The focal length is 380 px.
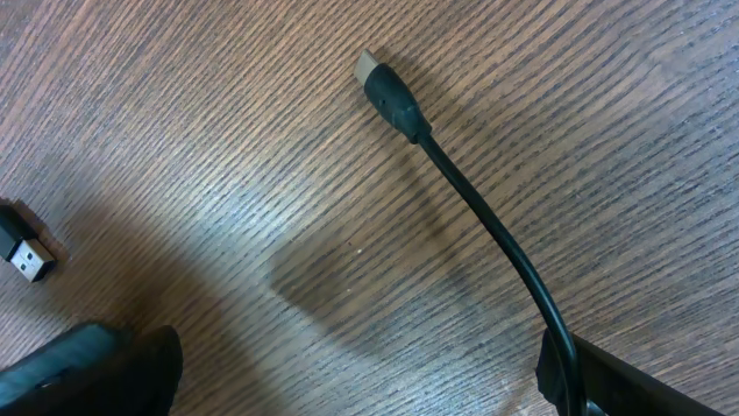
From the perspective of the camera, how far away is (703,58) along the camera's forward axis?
0.086 meters

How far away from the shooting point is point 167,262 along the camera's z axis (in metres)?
0.130

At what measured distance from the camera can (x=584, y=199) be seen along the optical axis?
0.315 ft

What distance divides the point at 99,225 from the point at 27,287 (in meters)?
0.048

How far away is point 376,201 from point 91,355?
113mm

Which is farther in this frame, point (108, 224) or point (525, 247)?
point (108, 224)

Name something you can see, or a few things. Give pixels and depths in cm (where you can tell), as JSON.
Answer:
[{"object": "moulded plug", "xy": [388, 90], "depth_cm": 9.4}, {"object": "cord", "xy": [487, 226]}]

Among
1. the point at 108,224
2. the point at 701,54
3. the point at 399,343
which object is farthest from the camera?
the point at 108,224

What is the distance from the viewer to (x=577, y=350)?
83 millimetres

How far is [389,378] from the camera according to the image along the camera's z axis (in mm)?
116

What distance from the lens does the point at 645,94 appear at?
89mm

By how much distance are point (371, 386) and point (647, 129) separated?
0.104 metres

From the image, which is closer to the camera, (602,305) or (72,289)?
(602,305)

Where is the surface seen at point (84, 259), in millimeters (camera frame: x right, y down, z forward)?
(-107, 19, 139)

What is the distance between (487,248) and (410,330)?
0.110 feet

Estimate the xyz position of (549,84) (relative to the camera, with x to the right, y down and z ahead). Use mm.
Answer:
(45, -31, 94)

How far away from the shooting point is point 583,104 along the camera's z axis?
93 mm

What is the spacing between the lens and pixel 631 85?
0.090 metres
